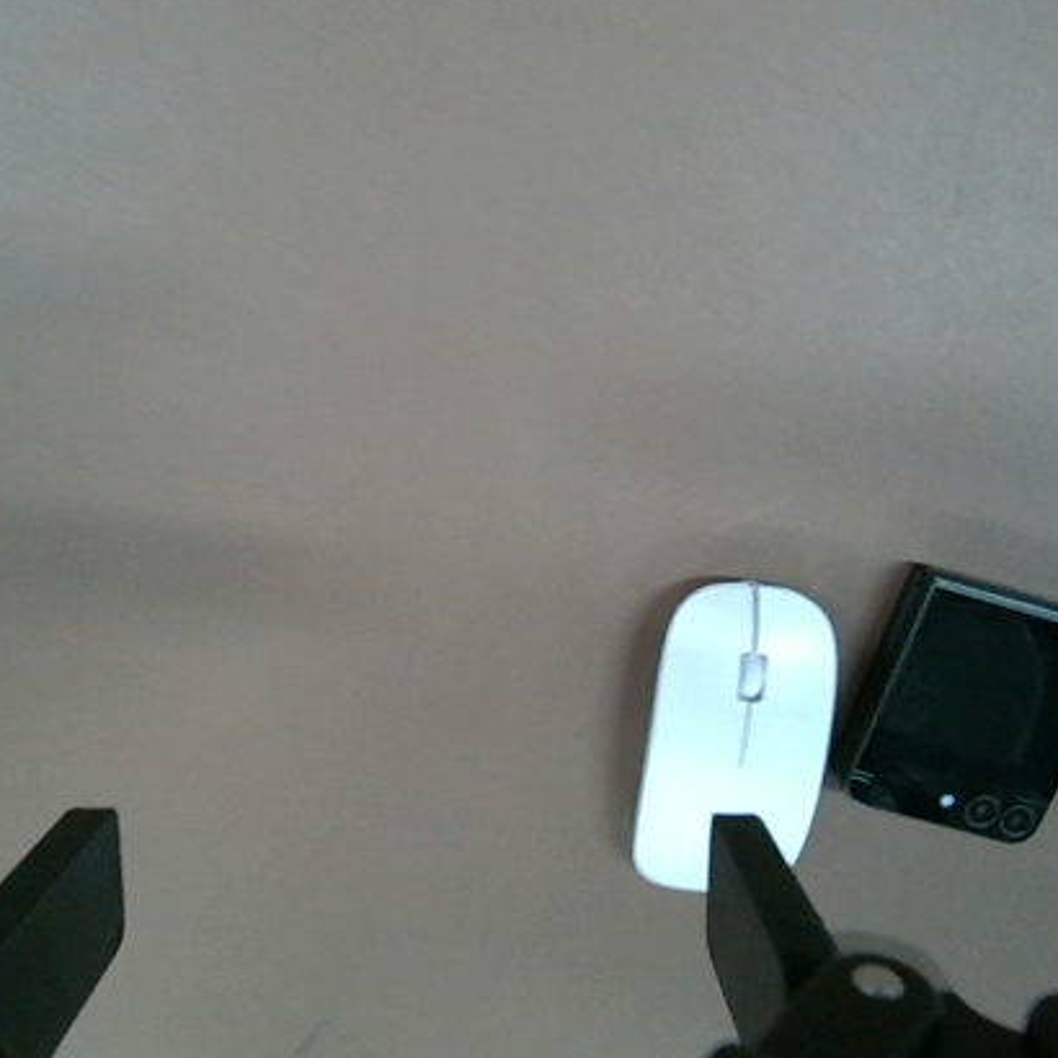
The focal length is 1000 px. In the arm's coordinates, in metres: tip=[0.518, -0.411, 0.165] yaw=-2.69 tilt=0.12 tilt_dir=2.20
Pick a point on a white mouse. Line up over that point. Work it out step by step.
White mouse: at (747, 661)
Where the gripper would land: (434, 579)
Gap right in the image ≈ 0.097 m
Gap up in the image ≈ -0.023 m
Image right, in the arm's axes = (cos(yaw), sin(yaw)) = (cos(-2.69), sin(-2.69)) = (-0.900, -0.436)
Image up, in the arm's axes = (-sin(yaw), cos(yaw)) = (0.436, -0.900)
Move = gap right · image right + gap up · image up = 0.097 · (-0.900, -0.436) + (-0.023) · (0.436, -0.900) = (-0.097, -0.022) m
Target = tip + move = (0.518, -0.411) + (-0.097, -0.022) = (0.421, -0.433) m
Distance to move = √((-0.097)² + (-0.022)²) = 0.099 m
Lined up before moving (within 0.02 m)? 0.099 ≥ 0.02, so no
